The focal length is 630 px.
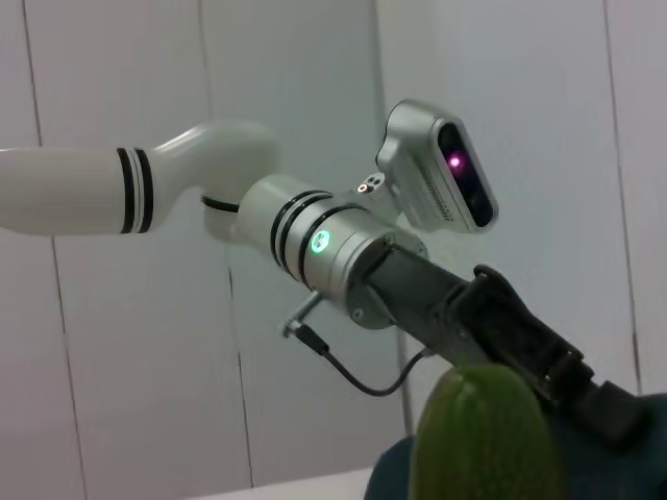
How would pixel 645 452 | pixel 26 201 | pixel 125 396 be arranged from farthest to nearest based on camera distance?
pixel 125 396
pixel 26 201
pixel 645 452

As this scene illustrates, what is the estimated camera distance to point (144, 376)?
1.323 m

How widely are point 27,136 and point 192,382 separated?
0.617 m

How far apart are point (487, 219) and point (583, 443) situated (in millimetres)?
202

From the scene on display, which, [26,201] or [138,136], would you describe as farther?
[138,136]

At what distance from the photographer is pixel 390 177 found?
1.295ft

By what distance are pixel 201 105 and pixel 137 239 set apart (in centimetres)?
31.9

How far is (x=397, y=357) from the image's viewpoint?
1.407 meters

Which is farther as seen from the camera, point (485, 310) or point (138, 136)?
point (138, 136)

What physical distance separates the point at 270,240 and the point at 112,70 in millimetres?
1127

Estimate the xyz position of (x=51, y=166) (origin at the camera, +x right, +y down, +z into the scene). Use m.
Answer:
(-0.171, -0.051, 0.377)

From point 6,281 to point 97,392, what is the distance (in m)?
0.293

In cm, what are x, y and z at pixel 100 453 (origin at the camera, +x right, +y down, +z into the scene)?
(-48.9, 41.0, 129.9)

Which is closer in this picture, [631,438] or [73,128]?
[631,438]

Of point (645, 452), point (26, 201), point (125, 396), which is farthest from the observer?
point (125, 396)

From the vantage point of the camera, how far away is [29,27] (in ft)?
4.354

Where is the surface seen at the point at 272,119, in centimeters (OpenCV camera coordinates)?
(-15.0, -29.4, 138.9)

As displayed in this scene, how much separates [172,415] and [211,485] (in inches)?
6.54

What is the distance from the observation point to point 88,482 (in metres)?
1.289

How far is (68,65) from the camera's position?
1.337 metres

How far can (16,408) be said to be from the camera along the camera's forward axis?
1289mm

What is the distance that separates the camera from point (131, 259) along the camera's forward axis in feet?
4.394

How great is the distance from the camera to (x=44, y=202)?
14.67 inches
